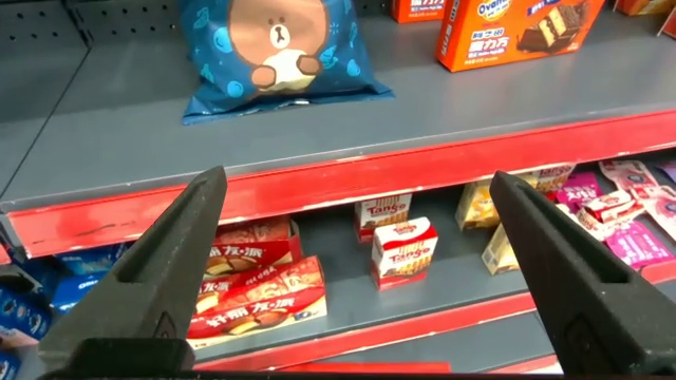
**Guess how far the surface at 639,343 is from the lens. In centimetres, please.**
I'd estimate 6.4 centimetres.

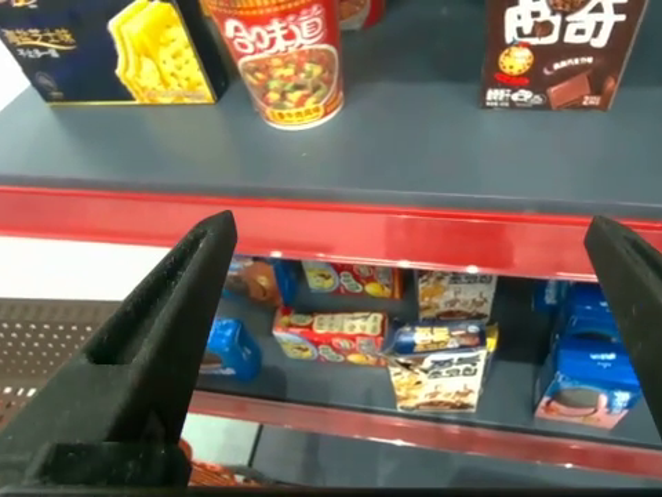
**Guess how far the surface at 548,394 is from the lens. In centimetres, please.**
I'd estimate 50.9 centimetres.

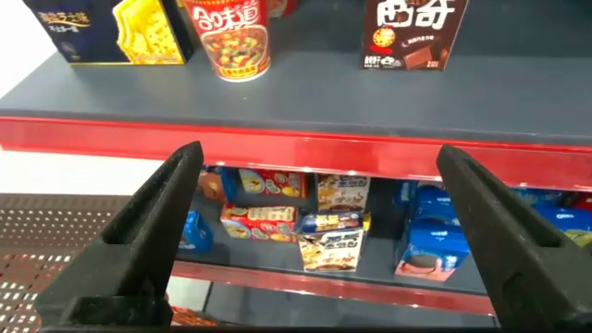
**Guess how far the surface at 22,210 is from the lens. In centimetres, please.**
I'd estimate 31.3 centimetres.

